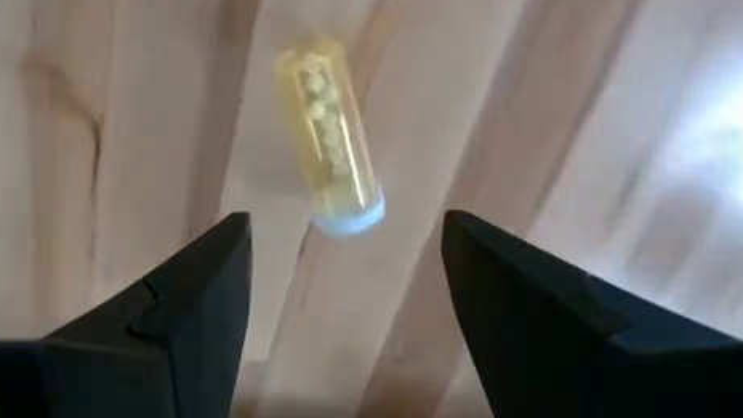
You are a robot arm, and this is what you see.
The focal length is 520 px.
Input: If the end effector travels 2 in straight along where it's pointed, does it stop short of the small yellowish vial at (329, 138)? Answer yes or no.
Output: yes
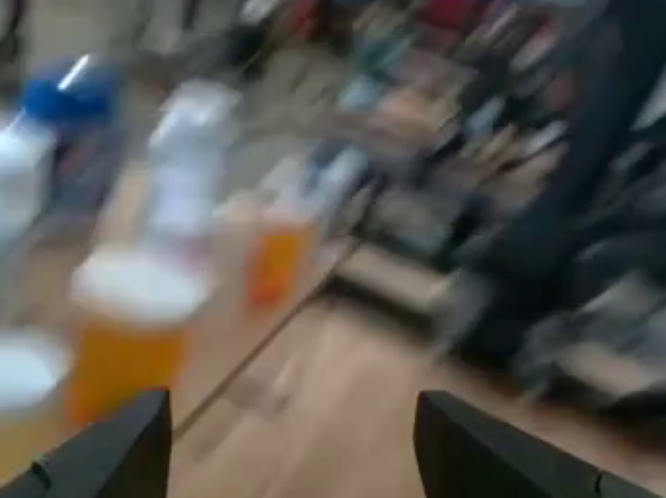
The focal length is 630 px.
Input: If the end effector travels 10 in straight along where it's pointed, does it stop short of the bottles at (131, 331)? Answer yes or no.
Output: no
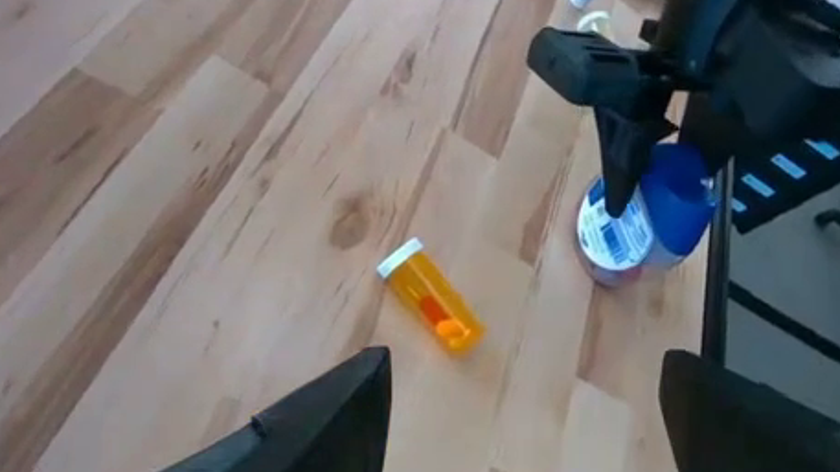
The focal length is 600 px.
Input: If the end effector travels 3.5 in straight along where it's pointed, does it stop short of the small orange cylindrical bottle at (434, 296)? Answer yes or no.
Output: yes
